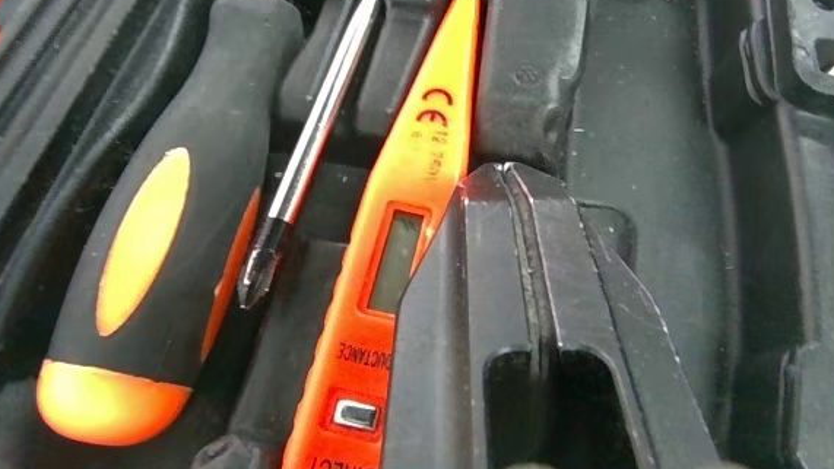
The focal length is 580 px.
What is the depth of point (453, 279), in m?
0.07
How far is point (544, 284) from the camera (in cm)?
6.4
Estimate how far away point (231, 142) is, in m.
0.10
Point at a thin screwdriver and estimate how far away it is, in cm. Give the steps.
Location: (146, 300)
Edge pixels: (122, 172), (253, 223)
Size in the image = √((253 − 122)² + (223 − 172)²) = 141 px
Actual size ≈ 2.3 cm
Depth = focal length × actual size / size in the image = 580 × 2.3 / 141 = 9.5 cm
